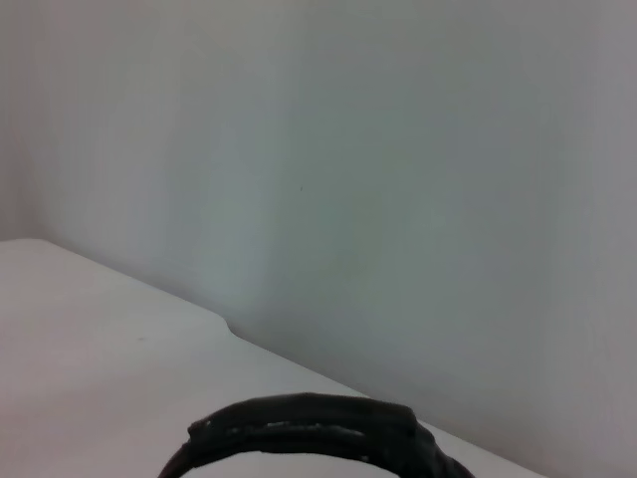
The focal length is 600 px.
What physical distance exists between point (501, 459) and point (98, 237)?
0.579m

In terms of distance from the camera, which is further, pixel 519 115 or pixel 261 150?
pixel 261 150

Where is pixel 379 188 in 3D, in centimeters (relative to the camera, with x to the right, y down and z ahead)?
(4.6, -4.4, 51.3)

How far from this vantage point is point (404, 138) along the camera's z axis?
1.612 feet

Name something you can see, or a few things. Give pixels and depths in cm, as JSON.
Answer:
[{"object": "white table", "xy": [91, 330], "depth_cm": 59.2}]

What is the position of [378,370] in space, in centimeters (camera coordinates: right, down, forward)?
(4.8, 11.7, 53.9)

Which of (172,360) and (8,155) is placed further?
(8,155)

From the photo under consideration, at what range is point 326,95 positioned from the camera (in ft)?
1.749

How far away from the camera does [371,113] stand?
1.663ft

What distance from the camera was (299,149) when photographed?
0.562m

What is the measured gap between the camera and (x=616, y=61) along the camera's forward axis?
0.387 metres

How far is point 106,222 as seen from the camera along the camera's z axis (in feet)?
2.560

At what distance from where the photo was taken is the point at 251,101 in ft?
1.939

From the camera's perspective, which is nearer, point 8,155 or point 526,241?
point 526,241

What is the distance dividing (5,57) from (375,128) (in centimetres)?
64.1

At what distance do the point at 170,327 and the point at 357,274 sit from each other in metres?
0.206

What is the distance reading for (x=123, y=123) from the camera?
2.379 ft

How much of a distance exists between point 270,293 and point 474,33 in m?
0.313
